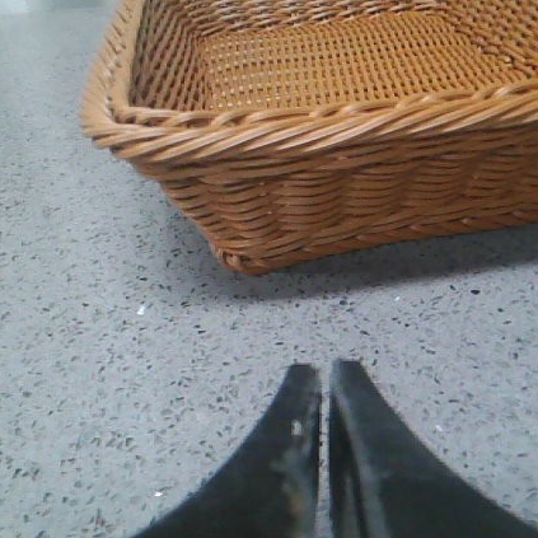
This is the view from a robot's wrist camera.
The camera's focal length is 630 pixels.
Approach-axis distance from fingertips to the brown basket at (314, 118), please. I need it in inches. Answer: 2.9
